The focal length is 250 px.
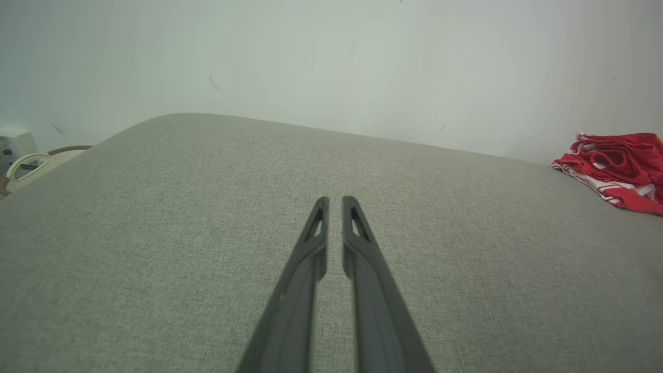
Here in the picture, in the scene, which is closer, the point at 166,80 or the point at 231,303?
the point at 231,303

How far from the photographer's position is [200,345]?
14.5 cm

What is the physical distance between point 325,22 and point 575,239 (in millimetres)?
547

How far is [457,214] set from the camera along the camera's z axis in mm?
268

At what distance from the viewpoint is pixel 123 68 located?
1.747ft

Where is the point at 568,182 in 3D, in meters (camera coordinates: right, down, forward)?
(0.406, -0.024, 0.405)

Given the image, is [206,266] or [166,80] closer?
[206,266]

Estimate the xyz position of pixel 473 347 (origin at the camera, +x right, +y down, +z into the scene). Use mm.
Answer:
(96, 101, 162)

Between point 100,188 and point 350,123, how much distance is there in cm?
49.5

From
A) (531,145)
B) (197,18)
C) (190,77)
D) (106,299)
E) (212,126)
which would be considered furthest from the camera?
(531,145)

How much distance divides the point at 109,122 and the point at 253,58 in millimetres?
403

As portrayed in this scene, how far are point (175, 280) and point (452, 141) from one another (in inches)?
26.01

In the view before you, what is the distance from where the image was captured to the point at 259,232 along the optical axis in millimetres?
211

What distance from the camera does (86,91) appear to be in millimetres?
555

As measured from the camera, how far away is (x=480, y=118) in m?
0.61

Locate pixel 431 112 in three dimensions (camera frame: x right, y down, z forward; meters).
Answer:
(0.244, -0.205, 0.598)

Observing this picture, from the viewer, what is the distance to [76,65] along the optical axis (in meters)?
0.53

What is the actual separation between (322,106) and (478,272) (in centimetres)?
49.2

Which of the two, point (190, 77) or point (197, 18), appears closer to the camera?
point (197, 18)

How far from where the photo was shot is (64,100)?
0.56 metres

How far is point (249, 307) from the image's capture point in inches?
6.49

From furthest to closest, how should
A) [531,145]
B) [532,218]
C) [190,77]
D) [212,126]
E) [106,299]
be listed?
[531,145] → [190,77] → [212,126] → [532,218] → [106,299]

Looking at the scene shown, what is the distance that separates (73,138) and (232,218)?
0.72 metres
